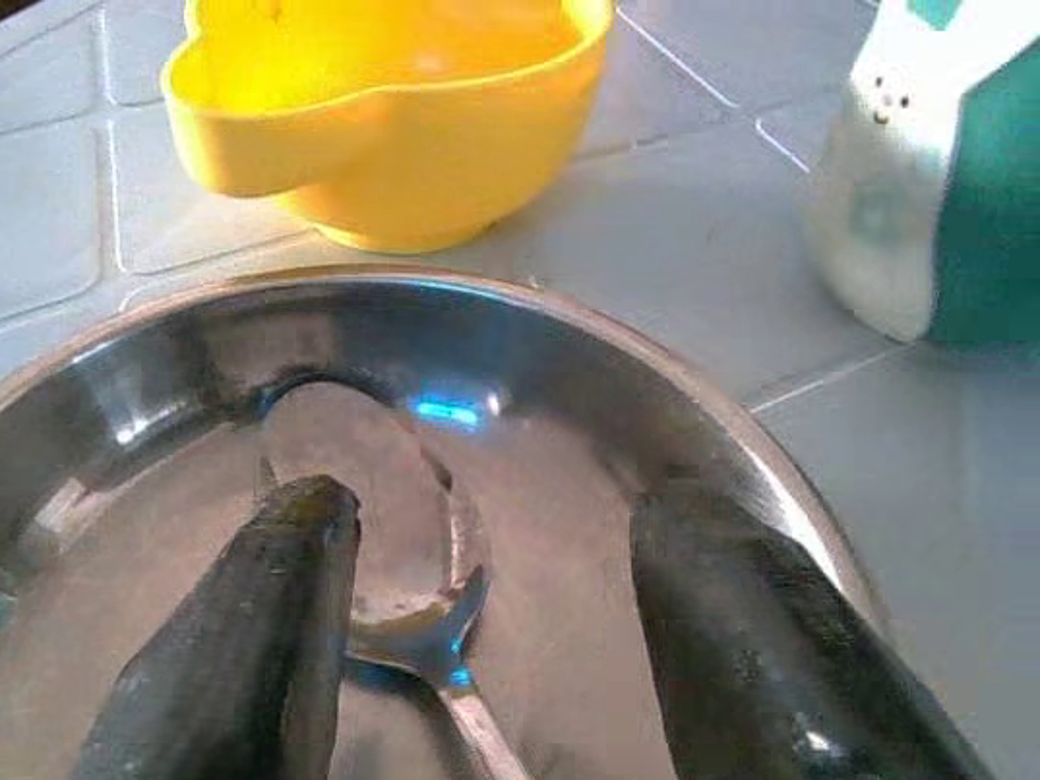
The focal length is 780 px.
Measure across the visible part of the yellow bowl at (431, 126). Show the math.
True span ≈ 9.8 cm
Opposite edges: (171, 126), (581, 126)
Apparent span = 581 - 171 = 410 px
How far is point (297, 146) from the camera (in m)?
0.159
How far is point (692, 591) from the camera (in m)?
0.075
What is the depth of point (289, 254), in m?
0.228
